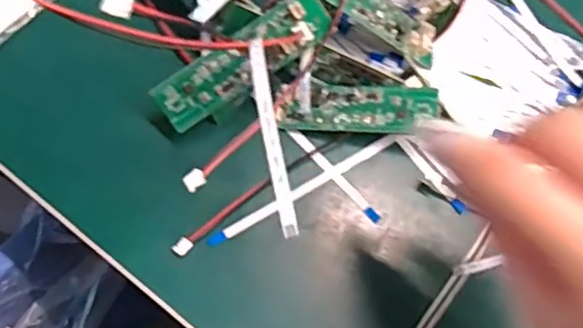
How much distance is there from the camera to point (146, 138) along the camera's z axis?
0.954ft

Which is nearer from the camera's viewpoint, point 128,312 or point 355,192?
point 355,192

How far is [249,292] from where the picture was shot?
0.275m

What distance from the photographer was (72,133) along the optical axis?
295 millimetres

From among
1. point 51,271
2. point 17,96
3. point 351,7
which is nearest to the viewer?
point 351,7

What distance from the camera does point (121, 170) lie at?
286mm

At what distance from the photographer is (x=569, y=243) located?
0.502ft

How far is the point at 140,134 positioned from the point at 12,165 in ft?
0.196

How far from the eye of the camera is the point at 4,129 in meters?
0.291

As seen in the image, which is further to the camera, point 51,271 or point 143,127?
point 51,271

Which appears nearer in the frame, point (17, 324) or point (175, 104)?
point (175, 104)

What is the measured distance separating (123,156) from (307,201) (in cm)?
8.9

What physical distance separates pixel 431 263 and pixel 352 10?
0.388 ft

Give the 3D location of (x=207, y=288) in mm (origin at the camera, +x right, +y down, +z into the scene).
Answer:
(-37, 55, 273)

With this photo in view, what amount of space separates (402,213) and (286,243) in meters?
0.055

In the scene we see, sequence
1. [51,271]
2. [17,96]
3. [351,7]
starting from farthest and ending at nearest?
1. [51,271]
2. [17,96]
3. [351,7]

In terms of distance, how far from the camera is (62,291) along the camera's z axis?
0.479 metres

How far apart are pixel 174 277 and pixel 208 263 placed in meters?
0.016

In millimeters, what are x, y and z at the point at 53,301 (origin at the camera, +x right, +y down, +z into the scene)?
(-185, 107, 478)

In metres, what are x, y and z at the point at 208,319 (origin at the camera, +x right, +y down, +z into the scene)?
(-0.036, 0.068, 0.269)

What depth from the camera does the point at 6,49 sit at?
0.989 ft

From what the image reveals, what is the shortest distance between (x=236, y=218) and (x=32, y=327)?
280 mm

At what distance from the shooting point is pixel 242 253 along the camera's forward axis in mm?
279
